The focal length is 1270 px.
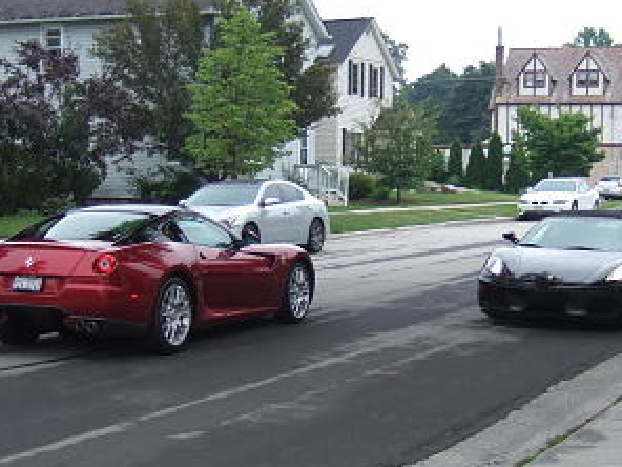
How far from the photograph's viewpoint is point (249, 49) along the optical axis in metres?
33.7

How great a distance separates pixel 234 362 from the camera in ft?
37.2

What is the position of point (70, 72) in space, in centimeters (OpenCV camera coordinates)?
(-706, -471, 3776)

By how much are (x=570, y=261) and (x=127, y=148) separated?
25.2 meters

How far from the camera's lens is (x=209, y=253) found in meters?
12.6

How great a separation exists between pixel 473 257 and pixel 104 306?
14.4m

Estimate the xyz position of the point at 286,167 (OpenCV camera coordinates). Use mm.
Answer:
(-925, -2549, 49186)

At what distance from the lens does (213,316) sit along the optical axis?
12539mm

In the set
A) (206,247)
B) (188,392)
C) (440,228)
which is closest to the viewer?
(188,392)

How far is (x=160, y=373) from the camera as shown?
10.7 metres

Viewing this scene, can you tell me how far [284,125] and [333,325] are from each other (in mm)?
20636

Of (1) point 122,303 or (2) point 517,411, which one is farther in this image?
(1) point 122,303

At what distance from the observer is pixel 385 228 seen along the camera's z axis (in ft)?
117

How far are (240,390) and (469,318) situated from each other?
213 inches

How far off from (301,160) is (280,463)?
45695 mm

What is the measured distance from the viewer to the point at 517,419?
8.97m

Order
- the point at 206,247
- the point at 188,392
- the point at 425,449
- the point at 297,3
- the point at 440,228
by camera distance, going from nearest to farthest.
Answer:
1. the point at 425,449
2. the point at 188,392
3. the point at 206,247
4. the point at 440,228
5. the point at 297,3

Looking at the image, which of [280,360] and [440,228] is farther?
[440,228]

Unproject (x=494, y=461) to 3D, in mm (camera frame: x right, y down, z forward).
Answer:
(1129, 1400, 7682)

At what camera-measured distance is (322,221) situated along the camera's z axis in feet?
88.1

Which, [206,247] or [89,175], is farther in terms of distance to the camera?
[89,175]

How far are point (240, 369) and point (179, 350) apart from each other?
1127 mm

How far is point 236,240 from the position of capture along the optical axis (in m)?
13.4
